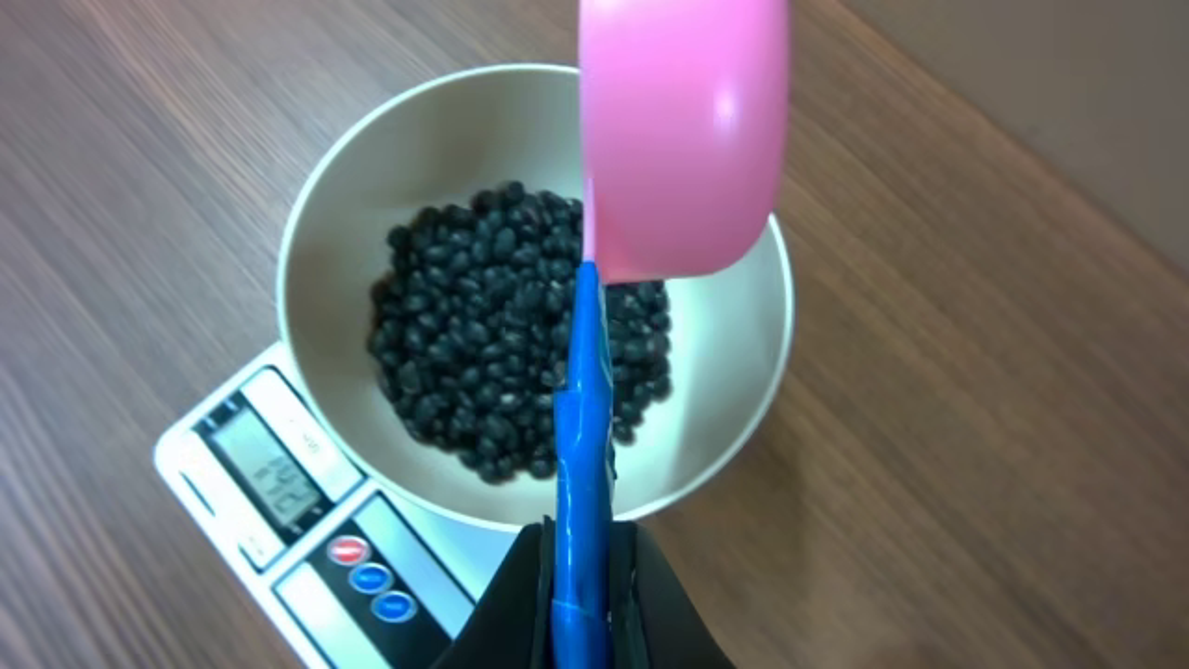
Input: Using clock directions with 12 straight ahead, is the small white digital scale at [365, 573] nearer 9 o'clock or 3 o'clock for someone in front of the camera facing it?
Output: 3 o'clock
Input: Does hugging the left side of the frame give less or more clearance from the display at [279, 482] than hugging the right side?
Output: less
